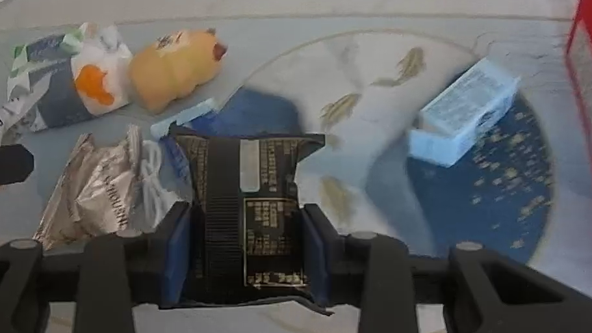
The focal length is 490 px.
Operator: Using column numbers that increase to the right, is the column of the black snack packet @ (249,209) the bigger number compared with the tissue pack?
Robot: yes
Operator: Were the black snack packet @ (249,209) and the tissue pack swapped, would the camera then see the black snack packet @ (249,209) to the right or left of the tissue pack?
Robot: left
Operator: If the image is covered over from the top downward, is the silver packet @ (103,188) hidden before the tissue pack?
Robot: no
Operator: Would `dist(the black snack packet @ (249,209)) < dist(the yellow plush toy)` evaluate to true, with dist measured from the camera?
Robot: yes
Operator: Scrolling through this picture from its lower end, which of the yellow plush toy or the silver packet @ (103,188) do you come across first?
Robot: the silver packet
